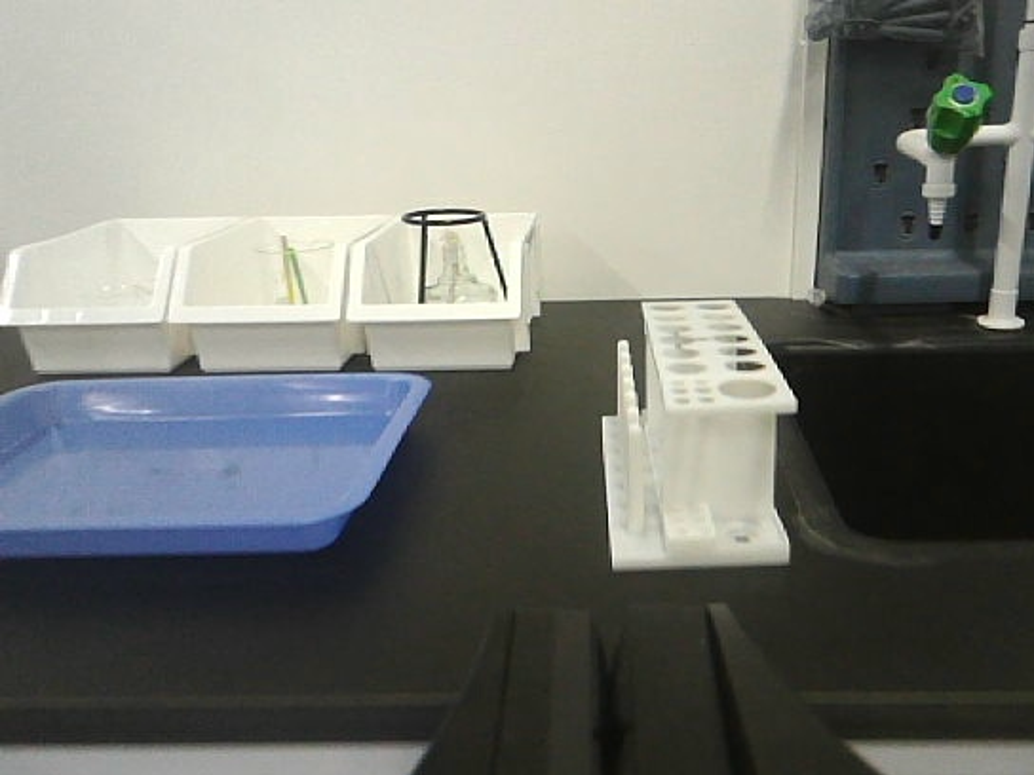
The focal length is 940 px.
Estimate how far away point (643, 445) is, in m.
0.592
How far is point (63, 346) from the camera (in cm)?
86.9
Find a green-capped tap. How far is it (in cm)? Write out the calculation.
Position in the image: (960, 103)
Endpoints: (932, 105), (979, 125)
Size in pixels = √((979 − 932)² + (125 − 105)²) = 51 px
Actual size ≈ 3.8 cm
Distance from the camera = focal length × actual size / size in pixels = 940 × 3.8 / 51 = 70.0 cm
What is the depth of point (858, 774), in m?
0.083
